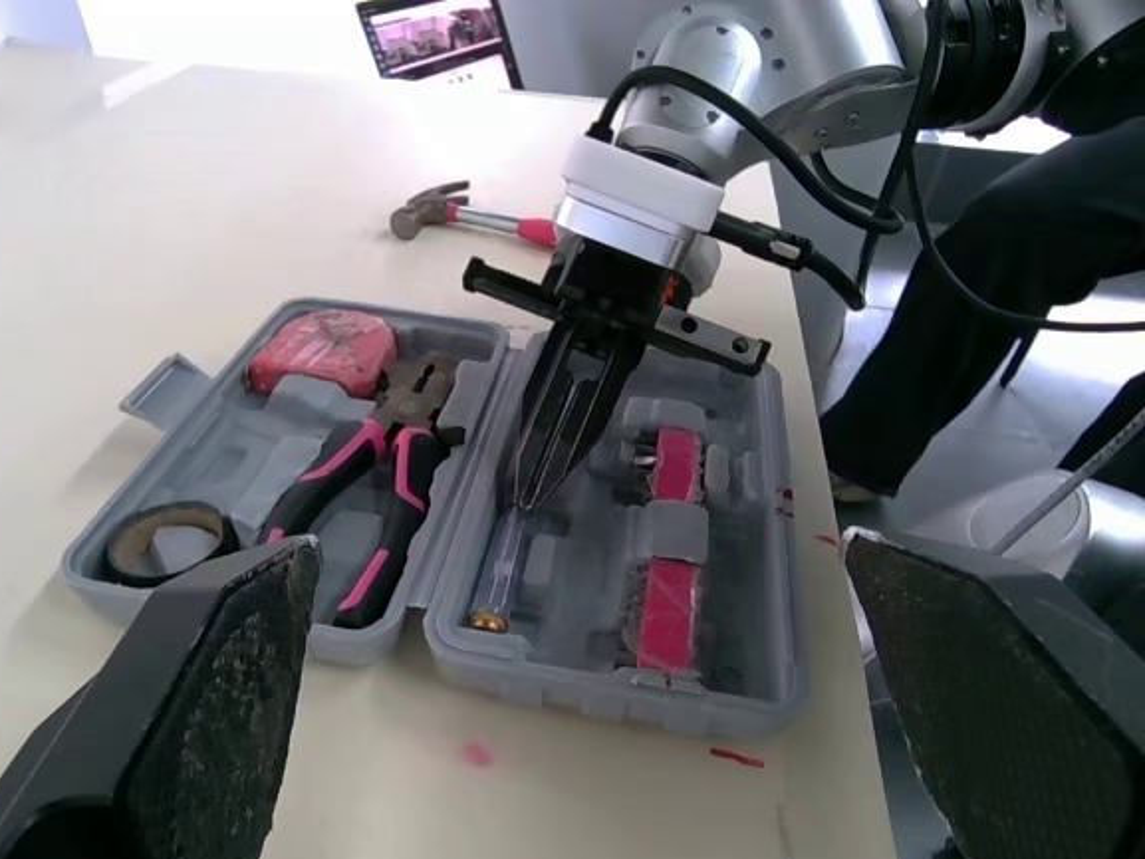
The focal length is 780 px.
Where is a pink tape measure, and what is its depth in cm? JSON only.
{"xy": [322, 356], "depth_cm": 34.8}
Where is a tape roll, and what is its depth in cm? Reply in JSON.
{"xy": [155, 542], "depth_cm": 26.8}
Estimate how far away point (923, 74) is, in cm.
27.6
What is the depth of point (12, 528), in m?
0.280
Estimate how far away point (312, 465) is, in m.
0.298
